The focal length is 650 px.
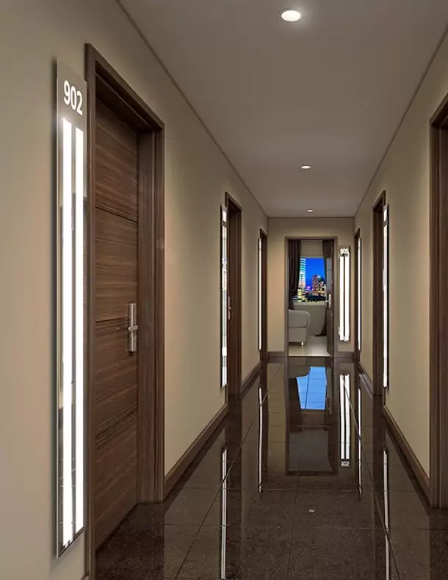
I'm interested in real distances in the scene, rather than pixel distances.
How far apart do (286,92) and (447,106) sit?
1.35 metres

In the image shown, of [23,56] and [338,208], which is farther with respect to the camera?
[338,208]

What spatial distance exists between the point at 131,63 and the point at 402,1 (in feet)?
4.47

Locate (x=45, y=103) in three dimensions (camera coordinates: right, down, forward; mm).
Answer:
(-625, -651, 2287)

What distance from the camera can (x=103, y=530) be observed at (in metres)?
3.23

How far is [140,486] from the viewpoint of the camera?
3832 millimetres

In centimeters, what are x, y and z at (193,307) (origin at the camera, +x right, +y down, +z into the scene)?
(-23, 14, 500)

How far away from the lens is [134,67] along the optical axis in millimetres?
3430

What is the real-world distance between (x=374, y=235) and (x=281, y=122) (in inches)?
120

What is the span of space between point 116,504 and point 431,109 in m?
2.88

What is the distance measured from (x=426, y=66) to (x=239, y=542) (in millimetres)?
2918

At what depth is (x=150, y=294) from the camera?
3.83 metres

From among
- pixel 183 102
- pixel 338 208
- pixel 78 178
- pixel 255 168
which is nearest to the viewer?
pixel 78 178

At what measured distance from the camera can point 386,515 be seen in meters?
3.65

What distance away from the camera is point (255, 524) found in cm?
351

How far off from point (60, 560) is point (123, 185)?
1.95 metres

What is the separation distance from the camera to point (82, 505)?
259cm

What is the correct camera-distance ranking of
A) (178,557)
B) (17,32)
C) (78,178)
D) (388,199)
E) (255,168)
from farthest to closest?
(255,168) → (388,199) → (178,557) → (78,178) → (17,32)

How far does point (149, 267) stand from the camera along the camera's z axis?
150 inches

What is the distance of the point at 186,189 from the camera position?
4.71 metres

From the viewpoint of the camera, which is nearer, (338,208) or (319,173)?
(319,173)

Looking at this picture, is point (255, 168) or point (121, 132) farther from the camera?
point (255, 168)

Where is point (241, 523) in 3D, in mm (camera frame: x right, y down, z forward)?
(93, 1261, 3525)
